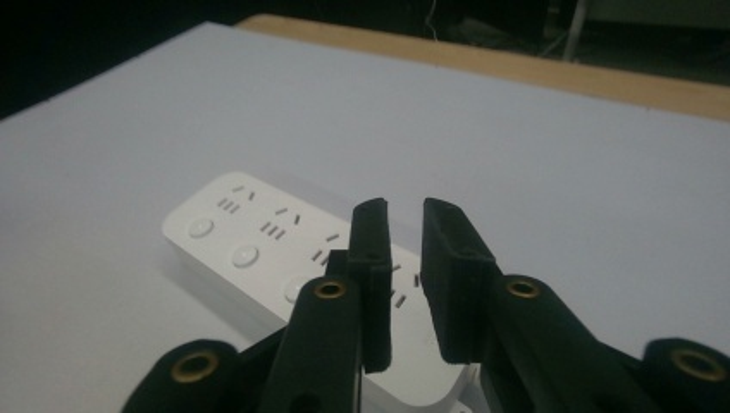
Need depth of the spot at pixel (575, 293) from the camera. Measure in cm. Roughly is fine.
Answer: Around 21 centimetres.
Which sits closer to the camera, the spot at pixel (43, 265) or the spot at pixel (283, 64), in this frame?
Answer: The spot at pixel (43, 265).
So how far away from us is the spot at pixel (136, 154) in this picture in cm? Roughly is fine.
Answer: Around 36 centimetres.
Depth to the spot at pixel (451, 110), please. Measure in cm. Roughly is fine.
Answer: Around 35 centimetres.
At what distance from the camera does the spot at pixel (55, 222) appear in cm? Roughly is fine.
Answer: Around 30 centimetres.
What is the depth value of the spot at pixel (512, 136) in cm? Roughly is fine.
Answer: Around 31 centimetres.
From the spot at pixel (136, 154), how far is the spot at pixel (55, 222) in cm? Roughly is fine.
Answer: Around 9 centimetres.
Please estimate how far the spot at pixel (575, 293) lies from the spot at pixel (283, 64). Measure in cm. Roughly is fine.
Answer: Around 40 centimetres.
